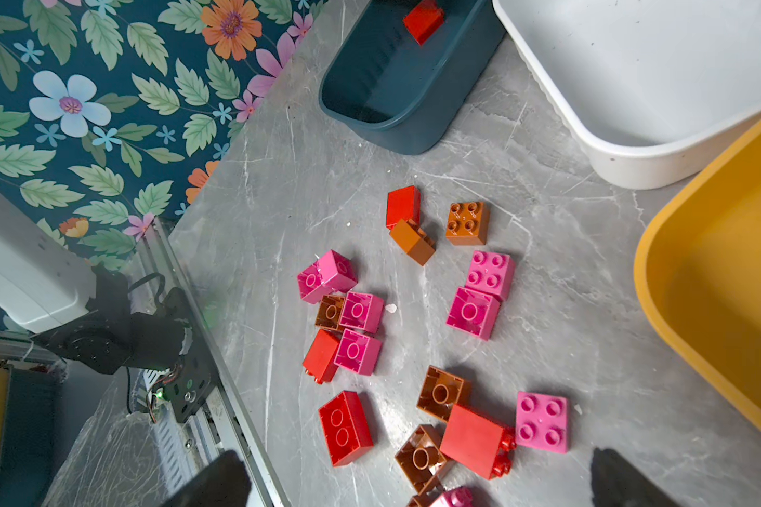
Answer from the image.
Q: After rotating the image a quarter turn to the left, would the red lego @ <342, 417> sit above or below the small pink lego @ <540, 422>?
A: below
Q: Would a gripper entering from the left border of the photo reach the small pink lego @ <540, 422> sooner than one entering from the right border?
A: no
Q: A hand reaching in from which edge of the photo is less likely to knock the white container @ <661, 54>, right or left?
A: left
